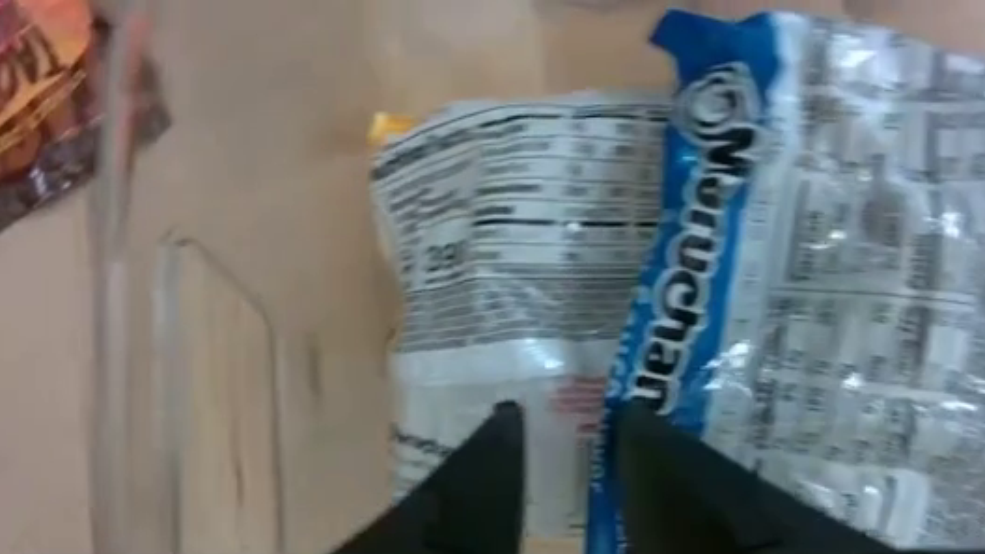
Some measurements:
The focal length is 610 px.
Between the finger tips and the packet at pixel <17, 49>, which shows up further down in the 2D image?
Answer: the finger tips
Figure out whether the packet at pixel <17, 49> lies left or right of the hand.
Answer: left
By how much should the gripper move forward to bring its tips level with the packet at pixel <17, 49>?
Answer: 0.136 m
